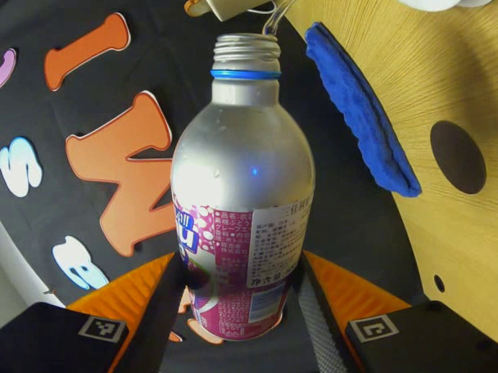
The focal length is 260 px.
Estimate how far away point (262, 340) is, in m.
0.553
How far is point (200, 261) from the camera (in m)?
0.103
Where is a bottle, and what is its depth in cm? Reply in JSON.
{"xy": [244, 164], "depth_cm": 8.8}
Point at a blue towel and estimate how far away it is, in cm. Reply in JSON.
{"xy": [353, 97], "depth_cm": 37.8}
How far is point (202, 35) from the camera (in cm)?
58.2
